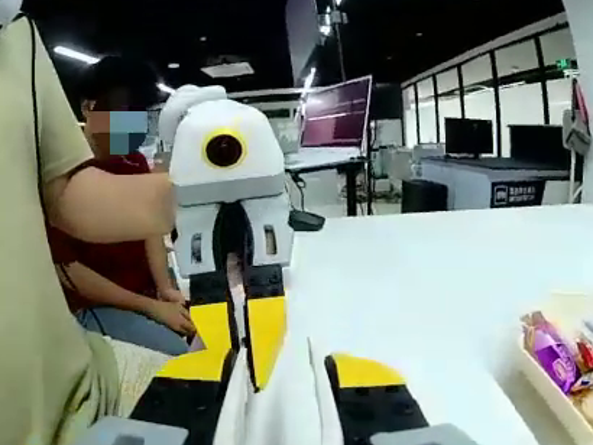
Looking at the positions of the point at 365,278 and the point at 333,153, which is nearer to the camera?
the point at 365,278

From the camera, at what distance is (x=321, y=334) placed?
0.28 m

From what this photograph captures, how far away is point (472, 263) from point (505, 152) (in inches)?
167.02

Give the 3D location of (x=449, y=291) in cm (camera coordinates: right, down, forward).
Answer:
(19.0, 8.5, 34.0)

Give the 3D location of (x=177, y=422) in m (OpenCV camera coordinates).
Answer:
(-0.028, 0.050, 0.059)

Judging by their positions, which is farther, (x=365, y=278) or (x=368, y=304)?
(x=365, y=278)

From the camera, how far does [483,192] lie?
1.96m

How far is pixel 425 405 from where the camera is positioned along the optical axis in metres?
0.18

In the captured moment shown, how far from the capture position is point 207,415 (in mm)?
64

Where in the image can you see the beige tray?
(554, 402)

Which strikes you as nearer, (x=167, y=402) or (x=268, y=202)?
(x=167, y=402)

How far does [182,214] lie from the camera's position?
0.655 feet

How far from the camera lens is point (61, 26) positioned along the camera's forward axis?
2.14m

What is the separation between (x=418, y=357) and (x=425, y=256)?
246 mm

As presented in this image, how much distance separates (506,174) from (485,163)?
1.296 feet

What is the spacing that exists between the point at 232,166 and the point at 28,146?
0.21 m

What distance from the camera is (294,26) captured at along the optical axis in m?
0.94

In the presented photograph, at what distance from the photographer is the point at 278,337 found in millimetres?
142
